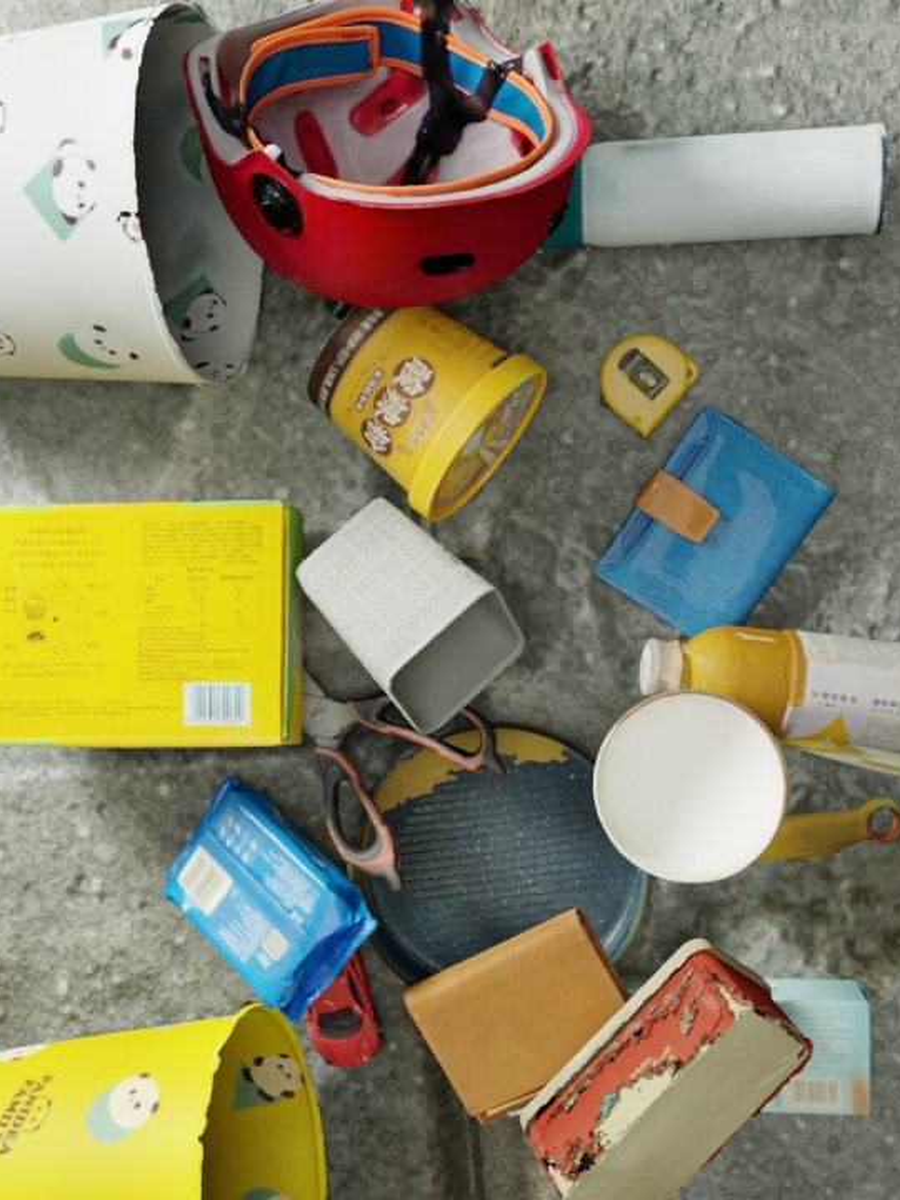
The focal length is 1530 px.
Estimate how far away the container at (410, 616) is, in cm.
96.7
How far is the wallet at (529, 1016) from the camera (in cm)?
98.2
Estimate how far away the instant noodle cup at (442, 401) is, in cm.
96.8
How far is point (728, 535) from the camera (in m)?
0.967
